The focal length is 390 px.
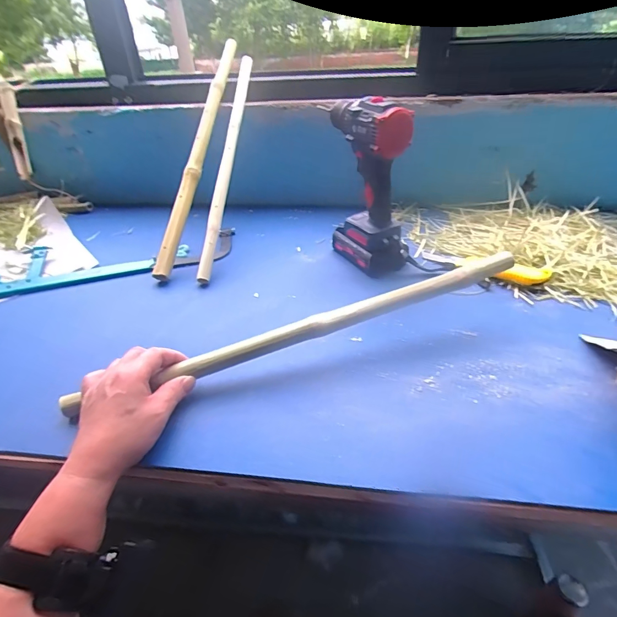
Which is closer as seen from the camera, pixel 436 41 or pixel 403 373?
pixel 403 373

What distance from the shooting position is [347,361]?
448 mm

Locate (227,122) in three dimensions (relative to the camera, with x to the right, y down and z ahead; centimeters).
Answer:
(-14.6, -33.6, 70.7)

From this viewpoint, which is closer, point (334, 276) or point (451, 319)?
point (451, 319)

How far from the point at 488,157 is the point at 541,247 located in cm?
24.1

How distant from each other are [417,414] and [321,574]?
823mm

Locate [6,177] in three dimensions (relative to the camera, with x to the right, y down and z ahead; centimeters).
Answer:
(-65.3, -28.3, 84.6)

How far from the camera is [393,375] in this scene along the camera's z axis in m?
0.427

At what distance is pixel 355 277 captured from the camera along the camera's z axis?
601mm

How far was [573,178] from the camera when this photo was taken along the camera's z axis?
73.0cm

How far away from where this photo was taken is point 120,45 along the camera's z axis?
0.763 meters

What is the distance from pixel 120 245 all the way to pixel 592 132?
34.13 inches

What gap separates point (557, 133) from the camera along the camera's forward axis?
69.3 centimetres

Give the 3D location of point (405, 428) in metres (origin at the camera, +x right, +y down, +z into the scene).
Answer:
(0.093, 0.116, 0.376)

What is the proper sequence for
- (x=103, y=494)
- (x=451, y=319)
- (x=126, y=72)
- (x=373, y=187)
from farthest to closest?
(x=126, y=72) → (x=373, y=187) → (x=451, y=319) → (x=103, y=494)

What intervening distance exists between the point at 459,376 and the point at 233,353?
0.806ft

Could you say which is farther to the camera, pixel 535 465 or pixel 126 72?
pixel 126 72

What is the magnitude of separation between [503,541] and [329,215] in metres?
0.969

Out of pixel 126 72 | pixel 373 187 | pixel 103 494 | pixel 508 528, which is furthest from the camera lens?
pixel 508 528

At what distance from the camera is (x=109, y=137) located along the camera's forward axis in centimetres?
80.0

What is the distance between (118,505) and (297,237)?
0.902m

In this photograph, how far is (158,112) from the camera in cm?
80.3

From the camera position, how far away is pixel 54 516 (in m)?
0.291
